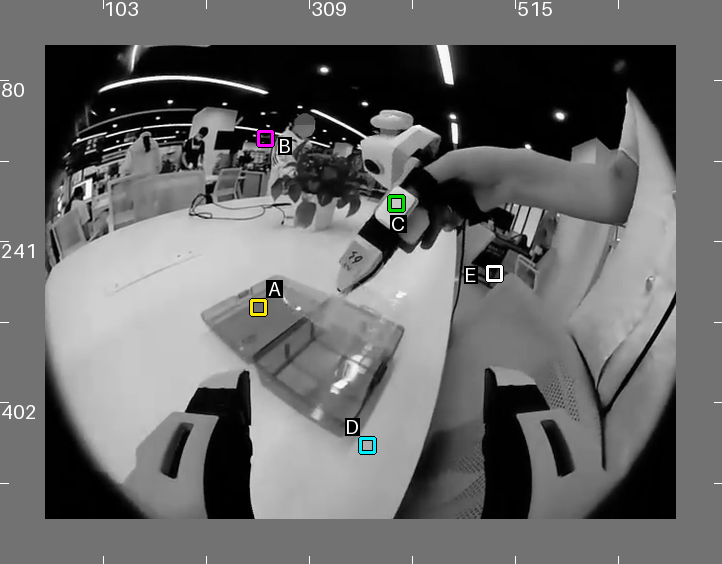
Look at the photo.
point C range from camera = 151 mm
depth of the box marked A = 271 mm
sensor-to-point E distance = 2725 mm
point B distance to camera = 3989 mm
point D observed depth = 161 mm
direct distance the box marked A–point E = 3238 mm
